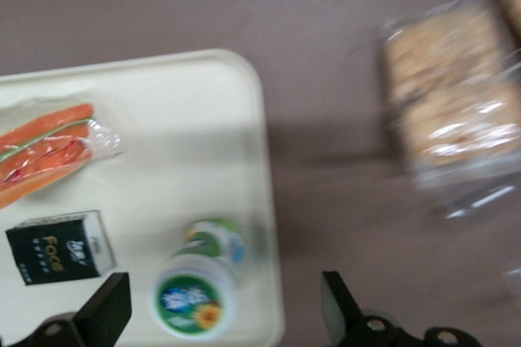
What is the forward (approach-axis) distance from the jaw tips to the black packet? Measure in mm. 112 millimeters.
What is the forward (approach-axis) distance from the jaw tips to the green gum? Measure in mm. 21 millimeters.
What is the forward (approach-axis) distance from the jaw tips to the tray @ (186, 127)? Measure in mm. 123 millimeters.
Which way should you move, and how far in each direction, so you point directly at the tray? Measure in mm. 42 millimeters left, 66 millimeters up.
Sideways and up-down adjustment to point the claw at the green gum? Measure in mm. 19 millimeters left, 21 millimeters down.
